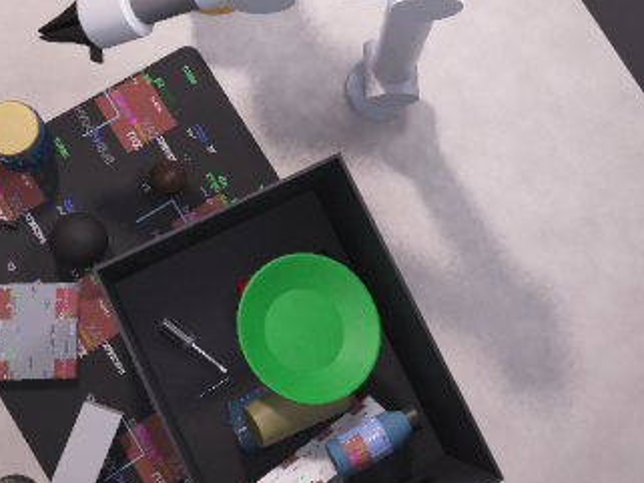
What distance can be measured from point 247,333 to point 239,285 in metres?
0.16

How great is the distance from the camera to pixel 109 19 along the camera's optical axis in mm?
914

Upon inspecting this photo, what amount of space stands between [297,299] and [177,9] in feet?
1.18

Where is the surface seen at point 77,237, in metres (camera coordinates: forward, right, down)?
(1.110, -0.300, -0.006)

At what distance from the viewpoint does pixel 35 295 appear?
3.773 feet

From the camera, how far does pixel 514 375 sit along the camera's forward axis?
124.4cm

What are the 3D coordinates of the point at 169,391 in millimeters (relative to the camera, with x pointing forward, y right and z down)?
(1175, -194, 190)

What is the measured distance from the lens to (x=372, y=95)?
113.8 cm

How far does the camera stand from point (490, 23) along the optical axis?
129.9cm

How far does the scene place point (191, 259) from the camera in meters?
1.20

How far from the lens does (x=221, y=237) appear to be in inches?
47.46

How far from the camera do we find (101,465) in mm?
1112

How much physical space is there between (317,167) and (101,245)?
30.5 cm

